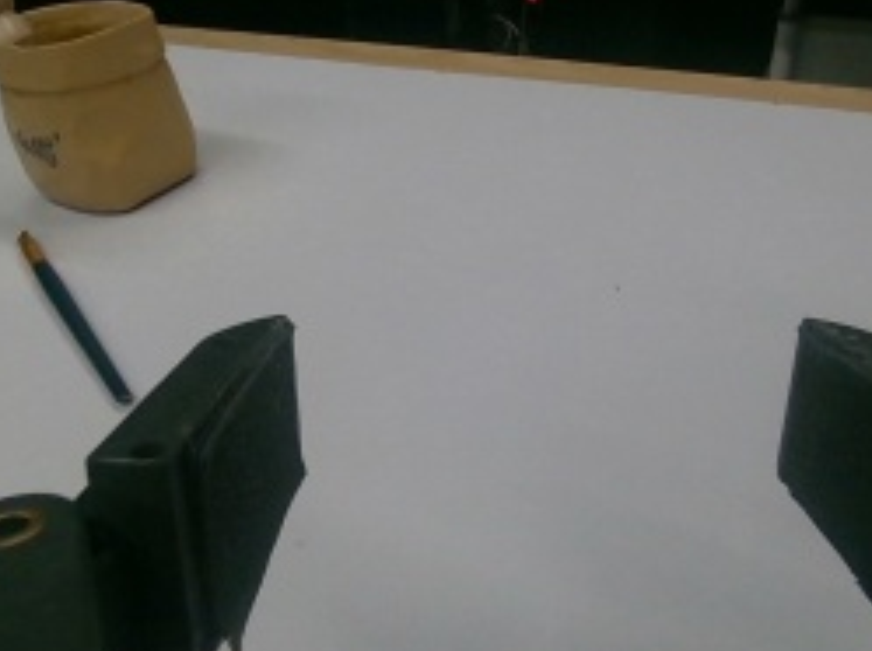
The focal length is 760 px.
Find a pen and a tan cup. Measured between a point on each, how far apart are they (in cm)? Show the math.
Pen: pixel (50, 281), depth ~ 29.3 cm
Tan cup: pixel (85, 85), depth ~ 31.4 cm
Gap in the image plane ~ 8.3 cm
Depth gap = 31.4 - 29.3 = 2.1 cm
Straight-line distance = sqrt(gap in the image plane**2 + depth gap**2) = sqrt(8.3**2 + 2.1**2) = 8.6 cm
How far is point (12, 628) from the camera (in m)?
0.055
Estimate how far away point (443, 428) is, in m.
0.218
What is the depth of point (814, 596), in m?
0.166
